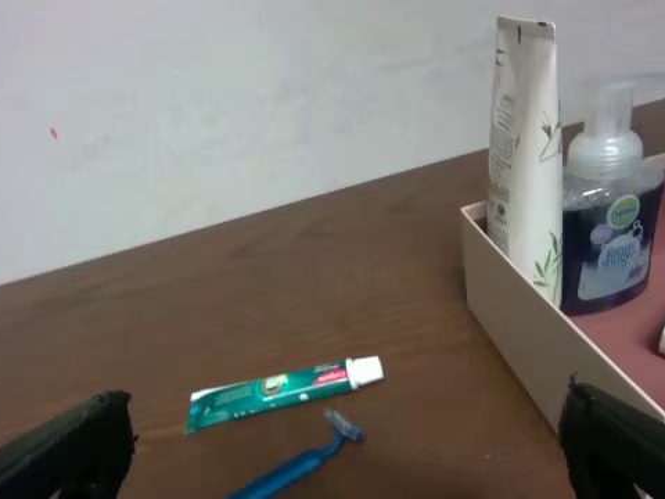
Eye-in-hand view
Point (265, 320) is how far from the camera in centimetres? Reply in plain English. The range from the camera to point (265, 320) is 41.2 cm.
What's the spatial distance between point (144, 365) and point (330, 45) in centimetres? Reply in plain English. Point (330, 45) lies at a distance from point (144, 365) of about 40.6 cm.
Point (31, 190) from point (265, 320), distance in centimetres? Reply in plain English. The actual distance between point (31, 190) and point (265, 320) is close to 36.1 cm.
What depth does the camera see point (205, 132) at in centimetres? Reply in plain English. The photo places point (205, 132) at a depth of 55.5 cm.
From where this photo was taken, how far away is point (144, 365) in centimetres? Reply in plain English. Measured from the camera, point (144, 365) is 39.4 cm away.
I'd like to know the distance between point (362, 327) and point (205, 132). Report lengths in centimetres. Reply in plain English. Measured in 3D, the distance from point (362, 327) to point (205, 132) is 33.0 cm.
